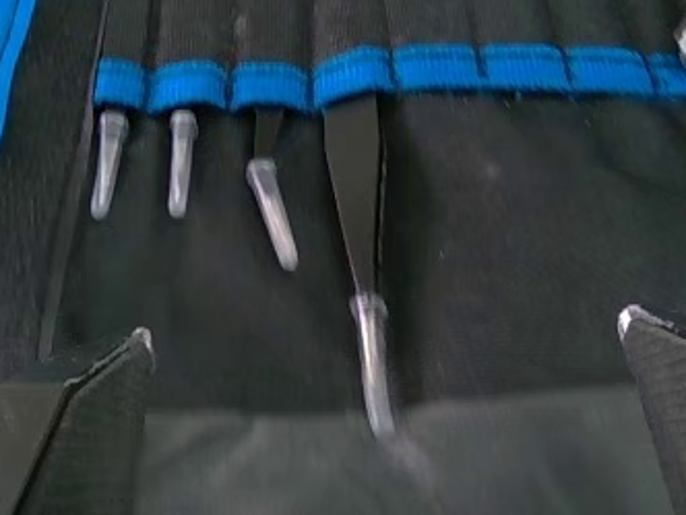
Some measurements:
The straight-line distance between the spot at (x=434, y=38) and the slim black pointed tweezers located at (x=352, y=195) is 4.7 centimetres.
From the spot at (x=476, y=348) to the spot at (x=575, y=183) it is 4.3 centimetres.
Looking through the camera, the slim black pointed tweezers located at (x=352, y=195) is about 16.1 centimetres away.
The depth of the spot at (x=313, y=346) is 14.5 centimetres.
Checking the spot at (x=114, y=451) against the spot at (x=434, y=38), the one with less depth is the spot at (x=114, y=451).
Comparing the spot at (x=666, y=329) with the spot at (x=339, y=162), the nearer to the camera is the spot at (x=666, y=329).
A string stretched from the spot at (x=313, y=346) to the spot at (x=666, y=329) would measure 6.7 centimetres.
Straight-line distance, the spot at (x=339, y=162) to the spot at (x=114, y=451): 9.5 centimetres.
